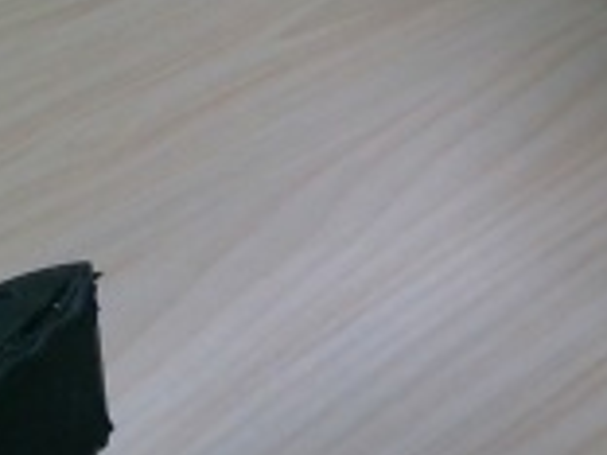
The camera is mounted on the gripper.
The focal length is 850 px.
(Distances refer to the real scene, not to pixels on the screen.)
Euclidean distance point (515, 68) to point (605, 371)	11.7 centimetres.
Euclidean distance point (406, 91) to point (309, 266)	7.8 centimetres.
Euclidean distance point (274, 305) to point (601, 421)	9.4 centimetres.
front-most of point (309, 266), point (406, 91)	Point (309, 266).
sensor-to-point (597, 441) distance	21.0 centimetres.
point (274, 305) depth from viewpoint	23.9 centimetres.
